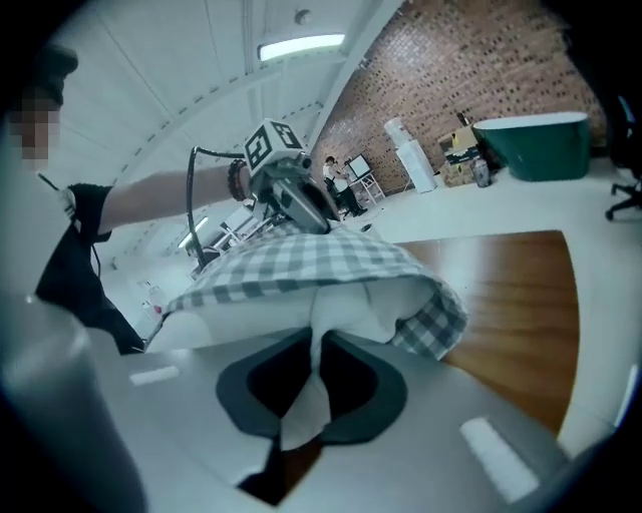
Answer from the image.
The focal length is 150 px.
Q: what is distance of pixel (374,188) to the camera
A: 3.68 m
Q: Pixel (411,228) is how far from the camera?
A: 1.80 m
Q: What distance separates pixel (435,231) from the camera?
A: 1.41 m
